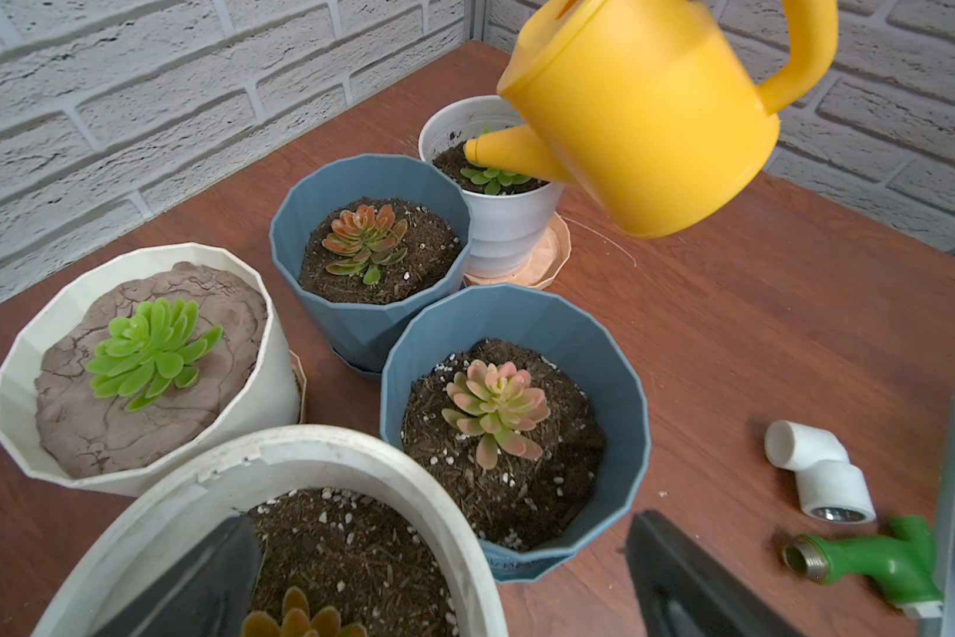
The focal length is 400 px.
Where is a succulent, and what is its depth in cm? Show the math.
Pixel: (142, 356)
Endpoints: (108, 328), (197, 378)
Size in the image = sqrt((197 - 108)^2 + (378 - 328)^2) = 102 px
Actual size ≈ 5.7 cm
Distance from the camera = focal length * actual size / size in the image = 400 * 5.7 / 102 = 22.4 cm
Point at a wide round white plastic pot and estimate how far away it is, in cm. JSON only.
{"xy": [275, 461], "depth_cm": 17.8}
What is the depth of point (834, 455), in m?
0.282
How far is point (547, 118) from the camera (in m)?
0.185
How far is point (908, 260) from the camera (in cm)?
43.4
